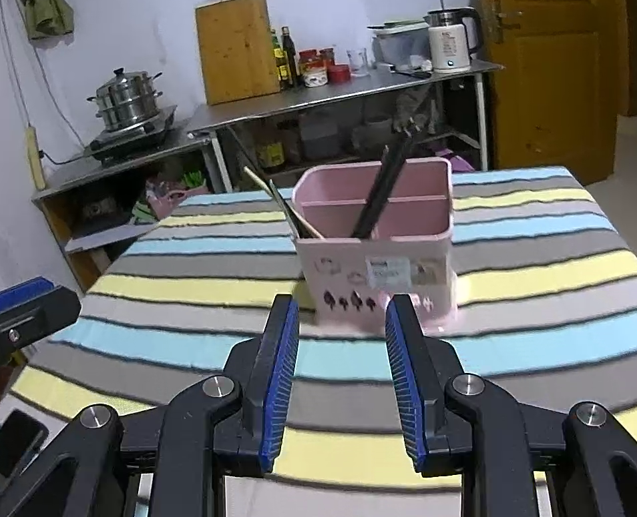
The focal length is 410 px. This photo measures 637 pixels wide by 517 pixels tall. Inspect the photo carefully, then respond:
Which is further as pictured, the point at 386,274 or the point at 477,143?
the point at 477,143

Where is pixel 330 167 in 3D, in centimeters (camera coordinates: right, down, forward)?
(1.2, -9.6, 42.5)

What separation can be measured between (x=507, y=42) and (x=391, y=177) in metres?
1.53

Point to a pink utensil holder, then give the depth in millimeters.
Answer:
(376, 265), 365 millimeters

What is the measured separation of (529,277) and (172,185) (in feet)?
4.22

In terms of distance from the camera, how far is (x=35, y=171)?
1.25m

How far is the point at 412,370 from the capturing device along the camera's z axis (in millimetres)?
88

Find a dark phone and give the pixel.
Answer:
(15, 441)

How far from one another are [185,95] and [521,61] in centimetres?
147.4

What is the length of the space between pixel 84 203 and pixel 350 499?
1.60 metres

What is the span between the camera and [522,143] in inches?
64.09

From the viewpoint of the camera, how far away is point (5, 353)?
0.13 m

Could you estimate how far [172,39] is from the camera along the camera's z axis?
4.954 ft

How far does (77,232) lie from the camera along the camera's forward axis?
146.9 centimetres

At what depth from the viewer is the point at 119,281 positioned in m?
0.58

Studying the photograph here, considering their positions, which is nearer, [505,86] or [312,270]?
[312,270]

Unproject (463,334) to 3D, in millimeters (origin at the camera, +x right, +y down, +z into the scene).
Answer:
(136, 75, 370)

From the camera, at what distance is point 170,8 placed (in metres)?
1.44

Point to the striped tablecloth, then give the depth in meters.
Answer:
(543, 325), 0.347 meters
